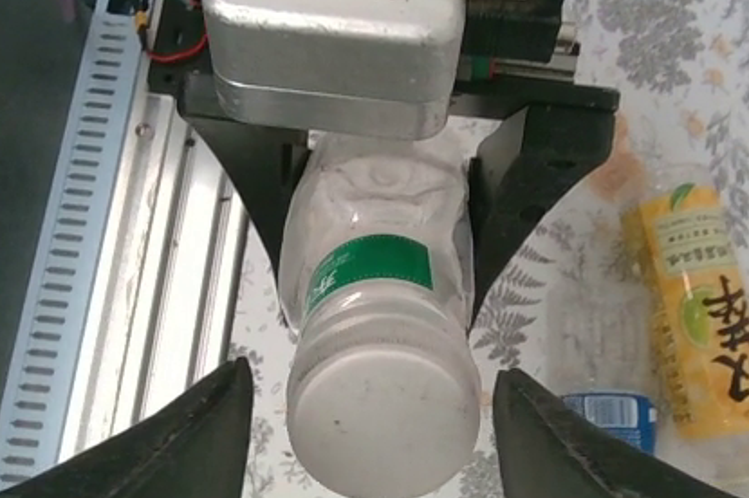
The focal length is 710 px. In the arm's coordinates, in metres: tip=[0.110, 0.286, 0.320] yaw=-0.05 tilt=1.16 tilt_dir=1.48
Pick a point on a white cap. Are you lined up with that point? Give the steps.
White cap: at (383, 419)
Spot straight below the gripper: (372, 382)
Gap right in the image ≈ 0.002 m
Gap up in the image ≈ -0.008 m
Image right, in the arm's axes = (cos(yaw), sin(yaw)) = (cos(-0.05), sin(-0.05)) = (0.999, -0.050)
Image up, in the arm's axes = (-sin(yaw), cos(yaw)) = (0.050, 0.999)
Move = gap right × image right + gap up × image up = 0.002 × (0.999, -0.050) + (-0.008) × (0.050, 0.999) = (0.002, -0.008) m
Target = tip + move = (0.110, 0.286) + (0.002, -0.008) = (0.112, 0.278) m
Distance to move = √(0.002² + (-0.008)²) = 0.008 m
Lined up (within 0.02 m)? 0.008 < 0.02, so yes
